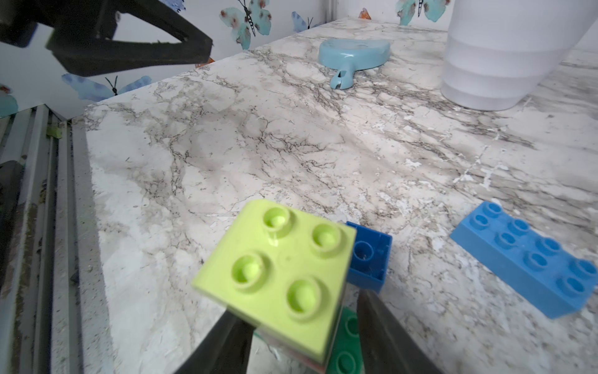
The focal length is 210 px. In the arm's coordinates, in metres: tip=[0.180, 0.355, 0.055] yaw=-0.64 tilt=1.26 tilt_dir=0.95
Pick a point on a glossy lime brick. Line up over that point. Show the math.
Glossy lime brick: pixel (272, 271)
Going straight down, the gripper lands at: (301, 305)
Gap right in the image ~ -0.004 m
Gap up in the image ~ -0.007 m (measured parallel to the ground, though from here the point appears above the landing spot)
Image right, in the arm's axes = (cos(yaw), sin(yaw)) = (cos(-0.64), sin(-0.64)) = (0.802, -0.597)
Image up, in the arm's axes = (-sin(yaw), cos(yaw)) = (0.597, 0.802)
Move = gap right * image right + gap up * image up = -0.004 * (0.802, -0.597) + (-0.007) * (0.597, 0.802) = (-0.007, -0.003) m
New position = tip + move = (0.180, 0.355) + (-0.007, -0.003) = (0.173, 0.352) m
Distance to move = sqrt((-0.007)**2 + (-0.003)**2) = 0.008 m
Lined up already (within 0.02 m)? 0.008 < 0.02, so yes
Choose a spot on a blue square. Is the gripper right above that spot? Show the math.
Blue square: pixel (366, 274)
Going straight down, the gripper lands at: (301, 305)
Gap right in the image ~ 0.039 m
Gap up in the image ~ 0.026 m
Image right, in the arm's axes = (cos(yaw), sin(yaw)) = (cos(-0.64), sin(-0.64)) = (0.802, -0.597)
Image up, in the arm's axes = (-sin(yaw), cos(yaw)) = (0.597, 0.802)
Move = gap right * image right + gap up * image up = 0.039 * (0.802, -0.597) + 0.026 * (0.597, 0.802) = (0.047, -0.002) m
New position = tip + move = (0.180, 0.355) + (0.047, -0.002) = (0.227, 0.353) m
Distance to move = sqrt(0.047**2 + (-0.002)**2) = 0.047 m
Lined up (within 0.02 m)? 0.047 >= 0.02, so no
